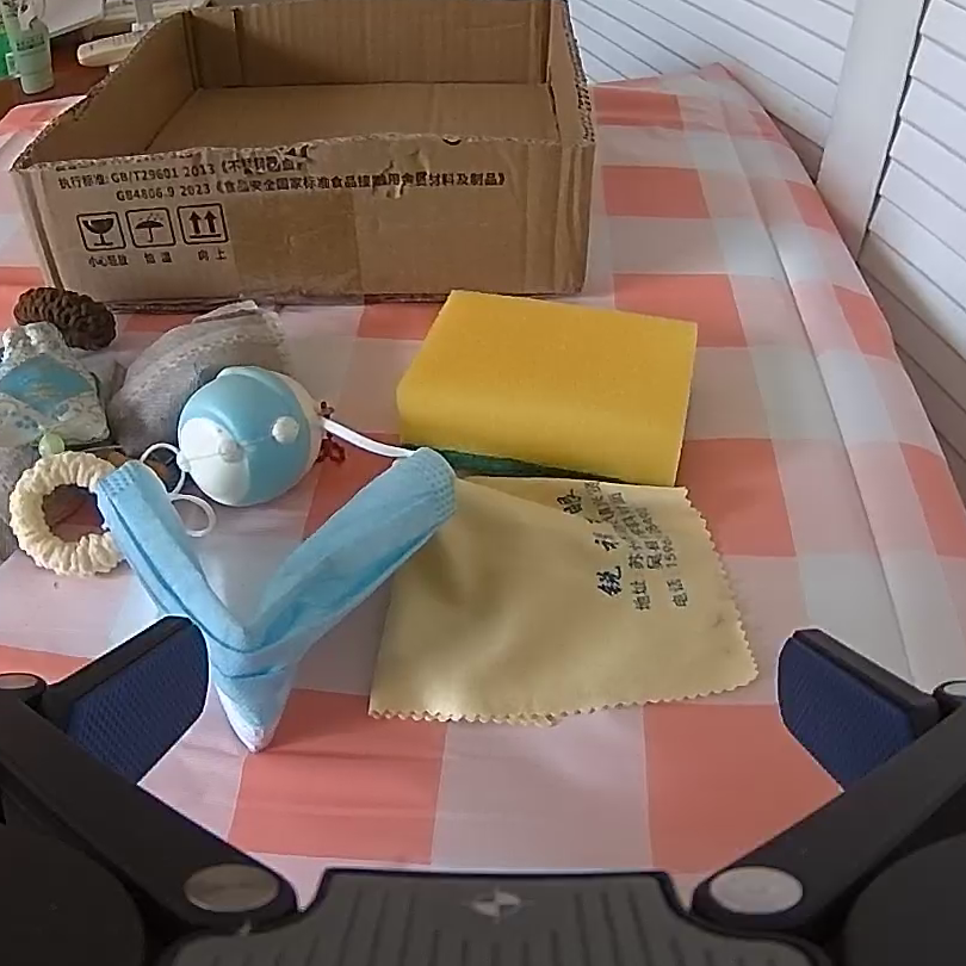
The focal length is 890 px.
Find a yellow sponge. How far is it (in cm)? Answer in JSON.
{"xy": [551, 384], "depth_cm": 30.6}
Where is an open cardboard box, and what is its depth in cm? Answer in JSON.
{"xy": [313, 205], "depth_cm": 35.5}
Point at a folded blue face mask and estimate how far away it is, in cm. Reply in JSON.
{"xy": [289, 575], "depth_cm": 22.2}
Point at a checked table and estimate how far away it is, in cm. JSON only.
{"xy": [778, 336], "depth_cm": 37.8}
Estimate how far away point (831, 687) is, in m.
0.112
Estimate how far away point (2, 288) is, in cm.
40.5
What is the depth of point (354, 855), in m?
0.209
